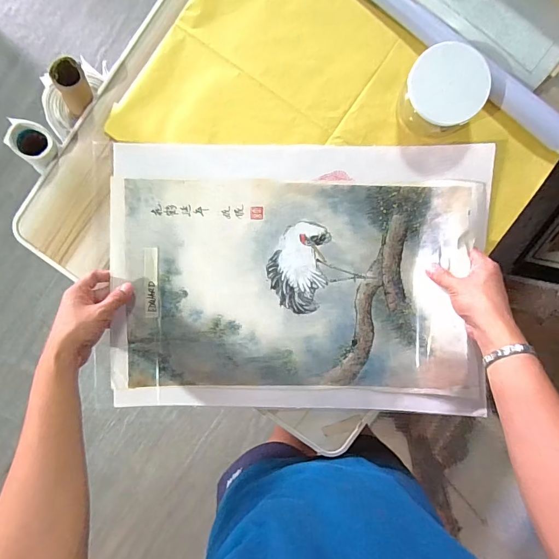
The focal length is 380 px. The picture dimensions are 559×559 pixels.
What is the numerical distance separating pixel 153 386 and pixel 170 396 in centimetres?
2.8

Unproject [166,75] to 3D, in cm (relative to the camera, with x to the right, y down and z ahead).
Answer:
(-16.4, -29.4, 54.4)

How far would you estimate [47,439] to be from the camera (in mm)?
385

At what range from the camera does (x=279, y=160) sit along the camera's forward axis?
0.543 meters

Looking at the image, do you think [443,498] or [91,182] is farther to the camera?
[443,498]

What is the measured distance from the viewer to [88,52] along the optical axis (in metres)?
1.301

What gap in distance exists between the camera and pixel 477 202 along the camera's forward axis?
0.517m

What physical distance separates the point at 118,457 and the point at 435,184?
4.424ft

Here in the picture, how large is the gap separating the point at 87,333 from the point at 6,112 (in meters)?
1.313

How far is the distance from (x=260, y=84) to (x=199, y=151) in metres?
0.128

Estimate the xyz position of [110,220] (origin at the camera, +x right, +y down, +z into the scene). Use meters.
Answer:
(-0.243, -0.085, 0.542)

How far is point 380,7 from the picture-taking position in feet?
1.713

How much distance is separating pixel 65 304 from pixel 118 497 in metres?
1.157

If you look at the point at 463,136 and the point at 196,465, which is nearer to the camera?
the point at 463,136

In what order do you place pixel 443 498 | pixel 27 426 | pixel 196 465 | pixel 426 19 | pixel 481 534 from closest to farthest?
pixel 27 426 → pixel 426 19 → pixel 481 534 → pixel 443 498 → pixel 196 465

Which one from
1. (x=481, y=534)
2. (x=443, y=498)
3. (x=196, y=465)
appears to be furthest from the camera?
(x=196, y=465)

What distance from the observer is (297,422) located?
563mm

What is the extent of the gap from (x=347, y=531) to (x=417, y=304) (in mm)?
301

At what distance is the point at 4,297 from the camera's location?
1343mm

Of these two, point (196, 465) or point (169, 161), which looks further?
point (196, 465)

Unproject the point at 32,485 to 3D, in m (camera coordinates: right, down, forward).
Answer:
(-0.234, 0.195, 0.358)

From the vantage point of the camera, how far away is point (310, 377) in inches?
21.72

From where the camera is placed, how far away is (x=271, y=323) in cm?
55.0
